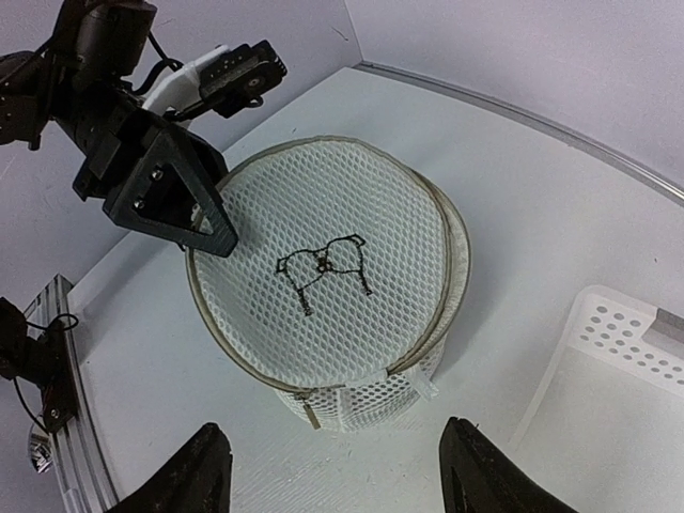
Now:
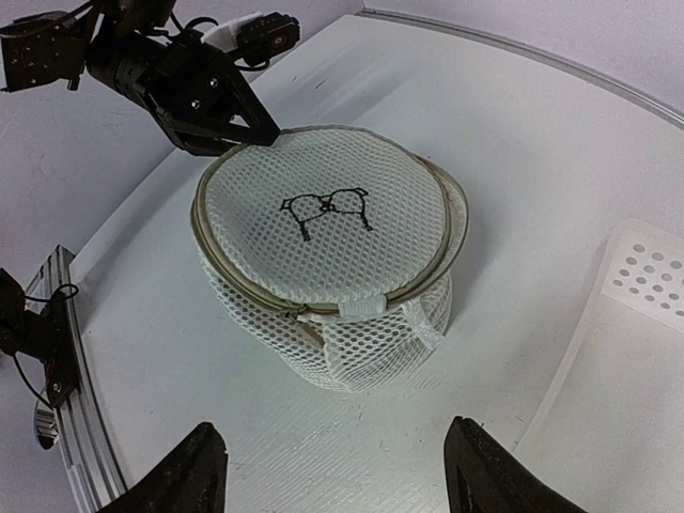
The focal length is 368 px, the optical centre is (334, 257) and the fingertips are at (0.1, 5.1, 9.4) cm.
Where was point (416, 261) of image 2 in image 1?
[414, 329]
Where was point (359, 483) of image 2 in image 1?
[348, 512]
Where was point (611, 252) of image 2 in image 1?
[577, 313]
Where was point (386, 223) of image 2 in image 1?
[385, 283]
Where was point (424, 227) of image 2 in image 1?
[424, 282]
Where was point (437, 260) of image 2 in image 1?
[435, 320]
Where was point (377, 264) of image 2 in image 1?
[378, 338]
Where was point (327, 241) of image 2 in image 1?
[328, 313]
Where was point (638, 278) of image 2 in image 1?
[602, 334]
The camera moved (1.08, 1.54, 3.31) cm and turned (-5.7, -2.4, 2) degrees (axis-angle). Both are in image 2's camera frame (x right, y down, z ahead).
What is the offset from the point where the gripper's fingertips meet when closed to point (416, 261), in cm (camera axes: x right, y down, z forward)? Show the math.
In image 1: (414, 329)
Lens distortion: too large to triangulate
Estimated depth ≈ 19.6 cm
Right of the camera = (x - centre x) × depth / focal length = (416 - 334) × 19.6 / 368 = 4.4 cm
Down from the camera = (y - centre y) × depth / focal length = (261 - 257) × 19.6 / 368 = 0.2 cm
From the fingertips = (right, down, depth) - fingertips = (4.4, 0.2, 19.6) - (0.1, 5.1, 9.4) = (4.3, -4.9, 10.2) cm
Would closing now pinch that exact spot? no
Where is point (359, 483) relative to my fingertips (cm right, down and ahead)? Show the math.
In image 1: (348, 512)
Lens distortion: too large to triangulate
Estimated depth ≈ 23.9 cm
Right of the camera ≈ 1.9 cm
Down from the camera ≈ 16.9 cm
From the fingertips = (right, down, depth) - fingertips = (1.9, 16.9, 23.9) - (0.1, 5.1, 9.4) = (1.8, 11.8, 14.5) cm
Would closing now pinch that exact spot? no
